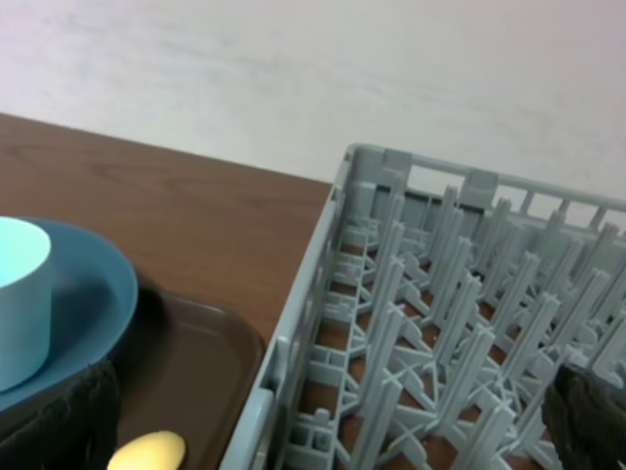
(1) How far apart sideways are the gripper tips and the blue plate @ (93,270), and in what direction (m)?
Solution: 0.177 m to the left.
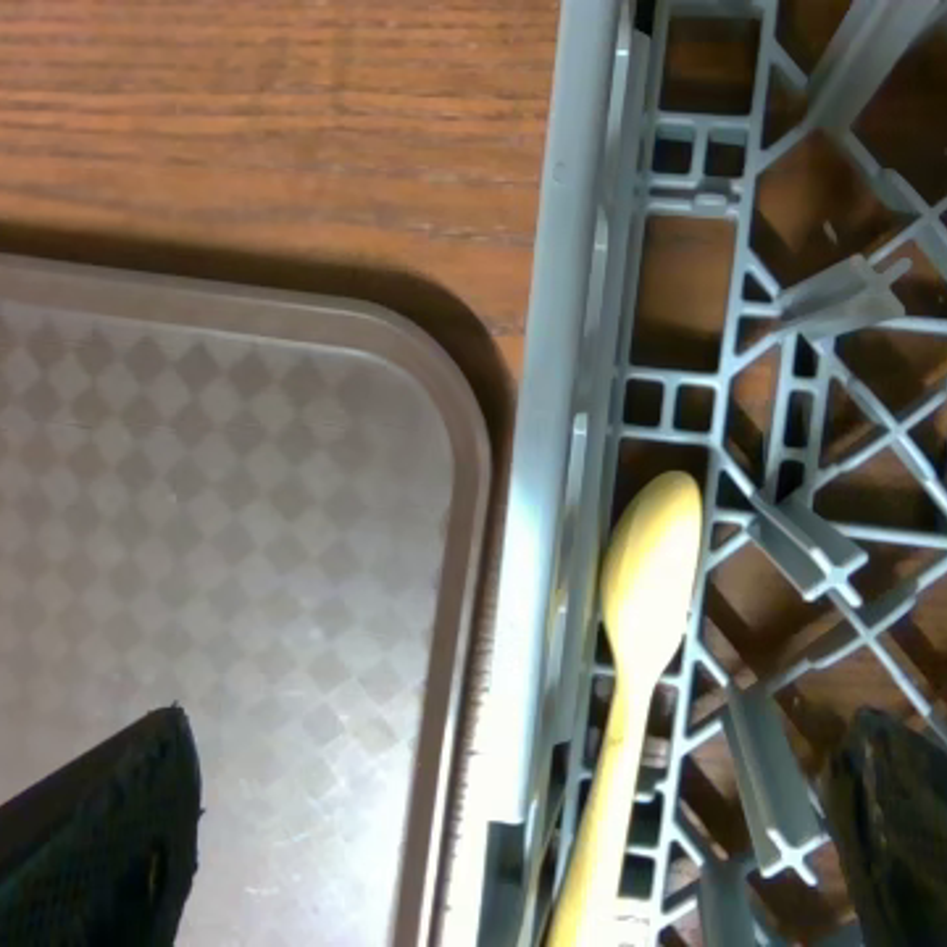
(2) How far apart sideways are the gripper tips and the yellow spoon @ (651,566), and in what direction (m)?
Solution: 0.036 m to the right.
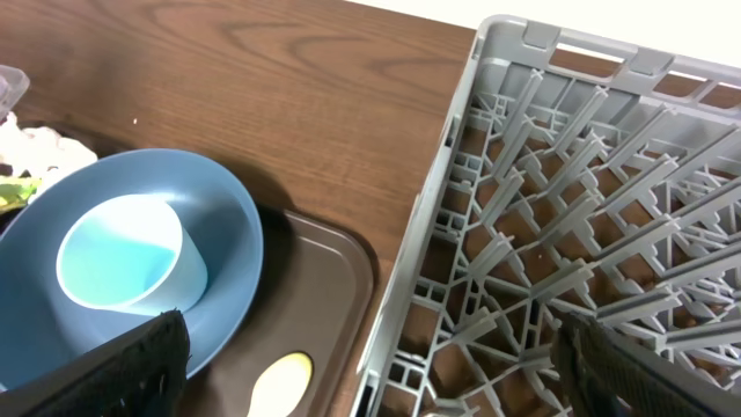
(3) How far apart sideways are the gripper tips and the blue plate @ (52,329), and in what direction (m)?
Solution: 0.243 m to the left.
